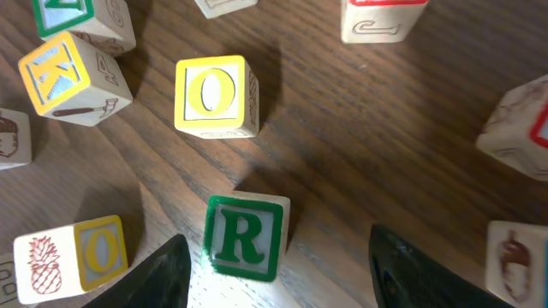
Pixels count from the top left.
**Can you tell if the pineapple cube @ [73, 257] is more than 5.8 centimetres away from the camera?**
Yes.

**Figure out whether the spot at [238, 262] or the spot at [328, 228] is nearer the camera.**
The spot at [238, 262].

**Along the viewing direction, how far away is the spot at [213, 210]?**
10.7 centimetres.

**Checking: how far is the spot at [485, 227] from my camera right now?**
11.9 centimetres.

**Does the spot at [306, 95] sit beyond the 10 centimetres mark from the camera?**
Yes.

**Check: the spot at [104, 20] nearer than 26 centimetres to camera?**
Yes.

